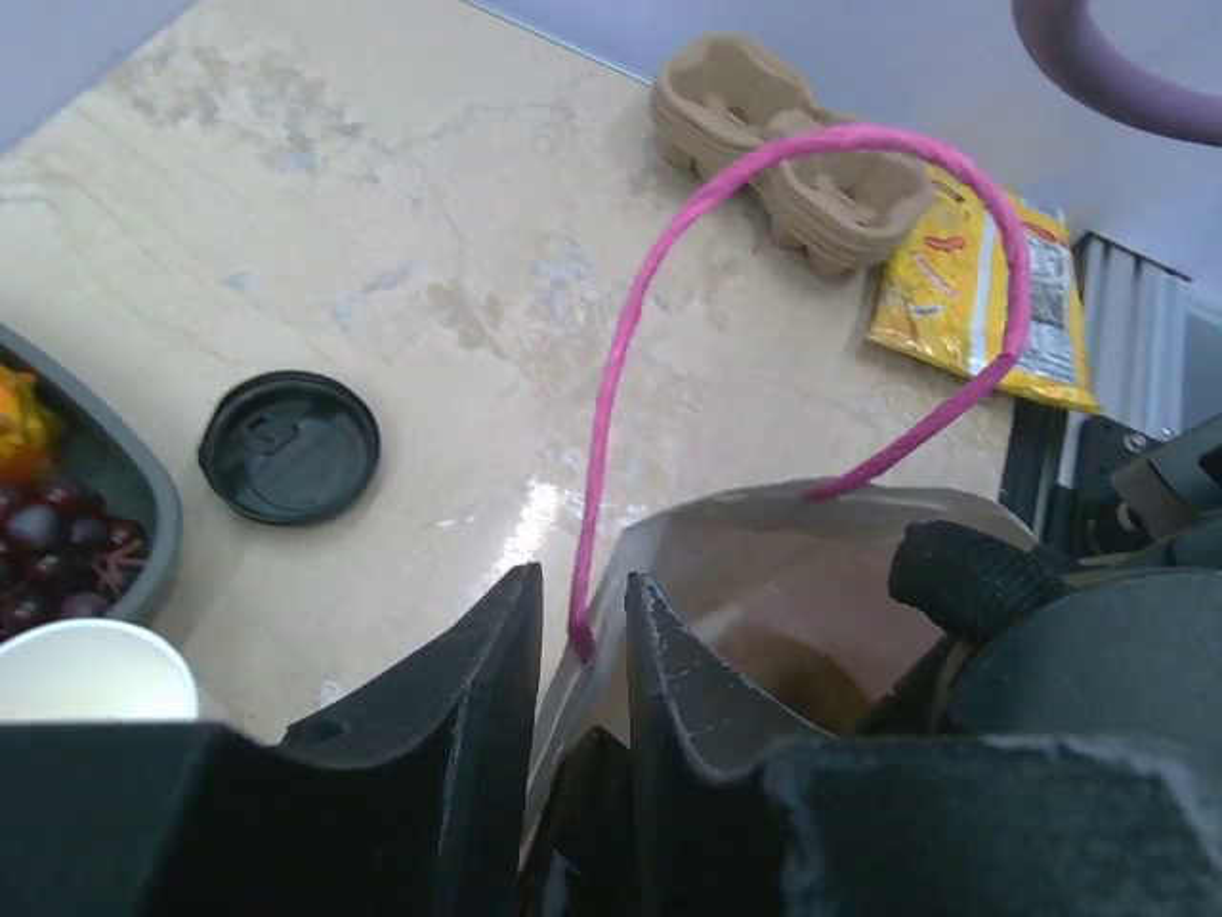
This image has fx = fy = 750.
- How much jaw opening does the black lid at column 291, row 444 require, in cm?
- about 9.1cm
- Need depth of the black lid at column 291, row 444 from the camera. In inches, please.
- about 16.6in
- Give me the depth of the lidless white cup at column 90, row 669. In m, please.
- about 0.283m
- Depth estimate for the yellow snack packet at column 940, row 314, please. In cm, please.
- about 54.3cm
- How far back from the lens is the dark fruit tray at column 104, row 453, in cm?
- about 39.1cm
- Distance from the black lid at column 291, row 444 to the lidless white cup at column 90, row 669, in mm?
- about 166mm
